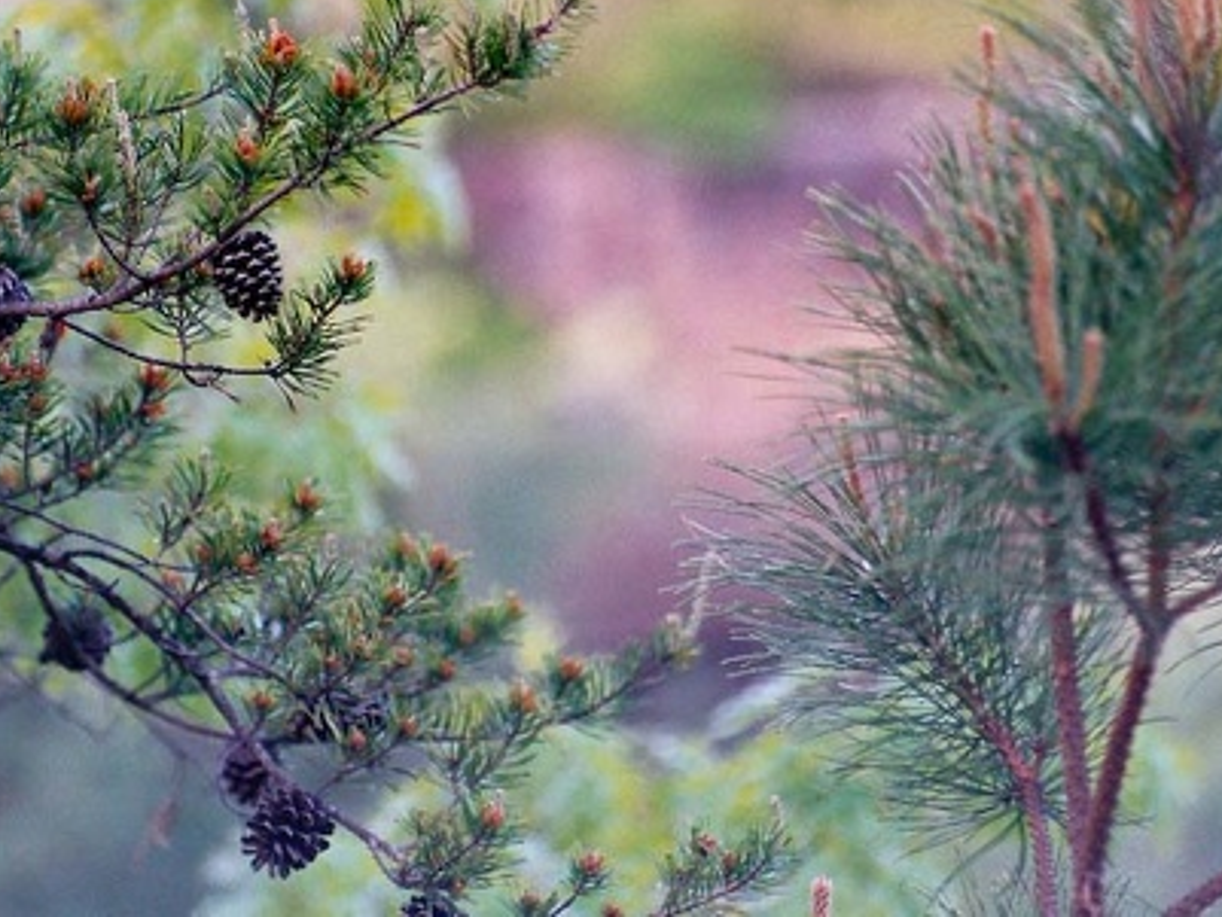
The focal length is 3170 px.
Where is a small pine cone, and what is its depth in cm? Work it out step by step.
Pixel: (287, 830)
Endpoints: (251, 866), (318, 799)
Size in the image = √((318 − 251)² + (866 − 799)²) = 95 px
True size ≈ 4.8 cm
Distance from the camera = focal length × true size / size in the image = 3170 × 4.8 / 95 = 160.2 cm
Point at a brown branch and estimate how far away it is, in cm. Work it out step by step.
Pixel: (1068, 699)
Endpoints: (1055, 537), (1080, 851)
Size in the image = √((1080 − 1055)² + (851 − 537)²) = 315 px
True size ≈ 14.2 cm
Distance from the camera = focal length × true size / size in the image = 3170 × 14.2 / 315 = 142.9 cm
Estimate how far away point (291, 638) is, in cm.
167.3
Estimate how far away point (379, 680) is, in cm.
166.0
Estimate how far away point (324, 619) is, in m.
1.657
